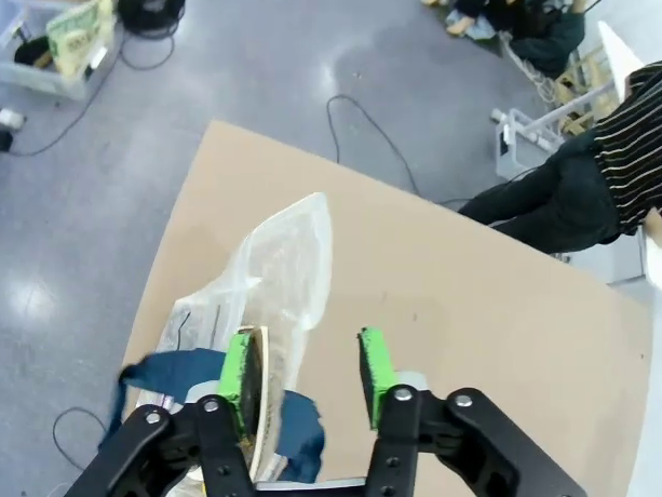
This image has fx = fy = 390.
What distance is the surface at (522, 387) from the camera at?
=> Maybe 60.5 centimetres.
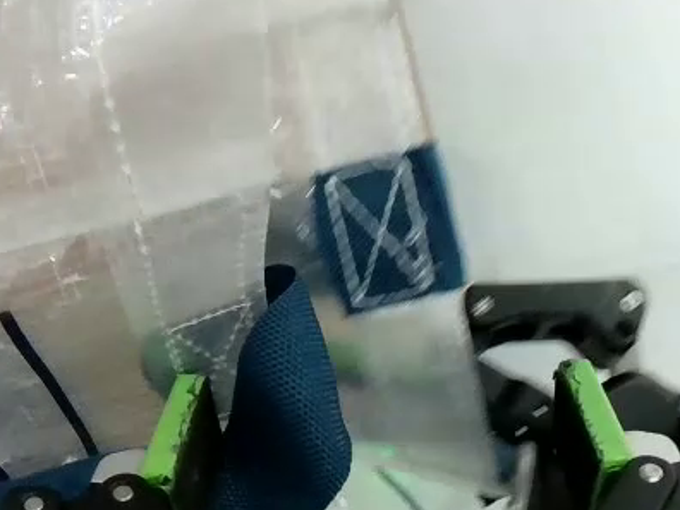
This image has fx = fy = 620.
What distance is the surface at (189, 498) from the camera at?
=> Maybe 11.1 centimetres.
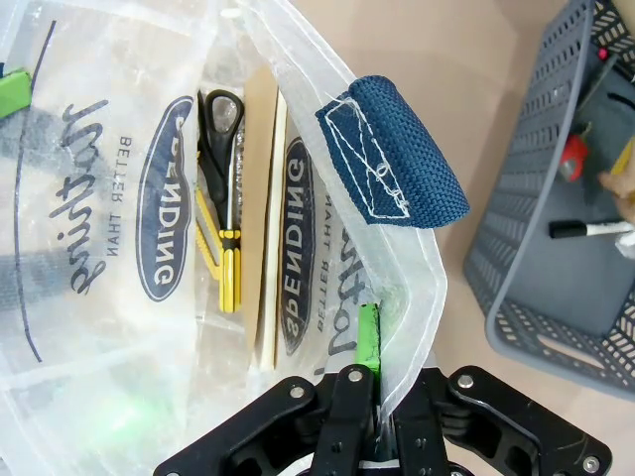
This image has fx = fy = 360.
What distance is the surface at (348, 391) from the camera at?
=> Maybe 9.7 centimetres.
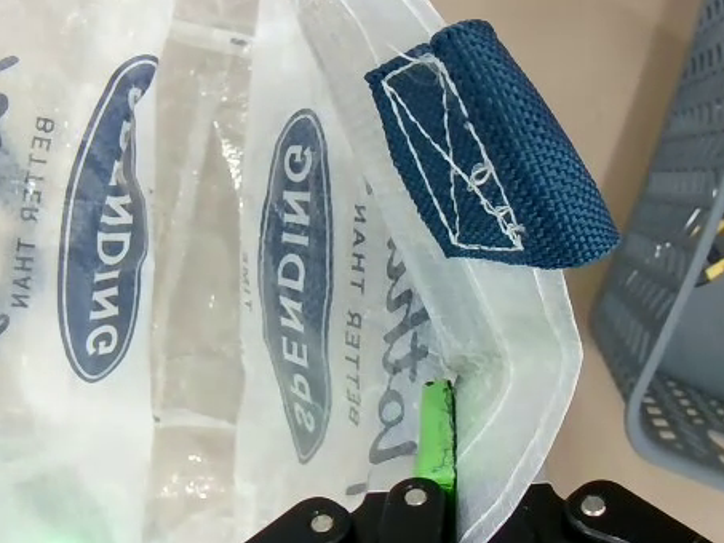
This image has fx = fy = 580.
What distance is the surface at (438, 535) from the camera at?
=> Maybe 9.1 centimetres.
